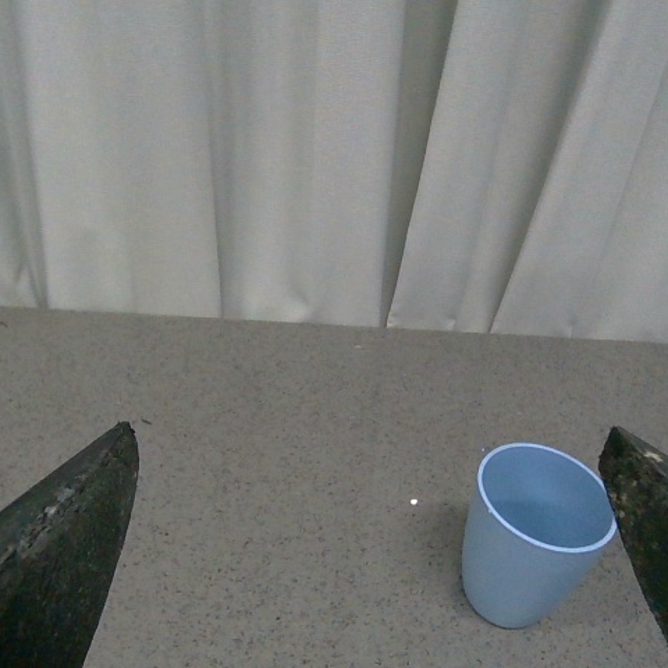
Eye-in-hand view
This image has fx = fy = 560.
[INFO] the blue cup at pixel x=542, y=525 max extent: 11.5 cm
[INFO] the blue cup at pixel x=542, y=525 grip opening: 7.5 cm
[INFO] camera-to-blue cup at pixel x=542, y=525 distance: 37.6 cm
